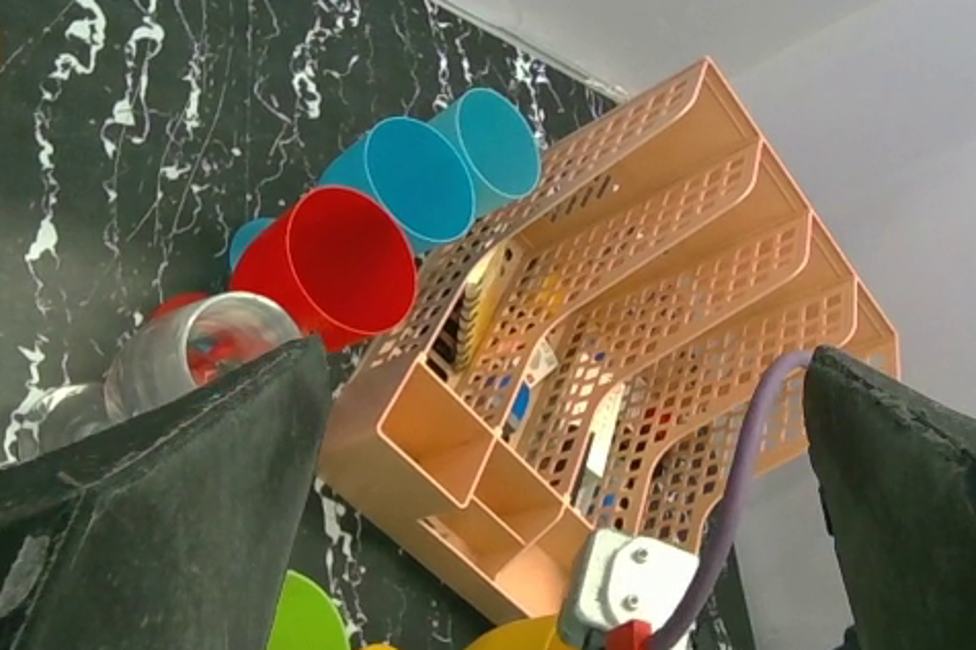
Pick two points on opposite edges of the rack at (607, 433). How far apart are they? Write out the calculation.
True span: about 41.5 cm
Edge pixels: (400, 543), (800, 193)
Span in pixels = sqrt((800 - 400)^2 + (543 - 193)^2) = 532 px
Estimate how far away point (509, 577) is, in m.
0.615
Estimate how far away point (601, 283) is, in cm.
64.4
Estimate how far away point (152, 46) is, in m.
0.568
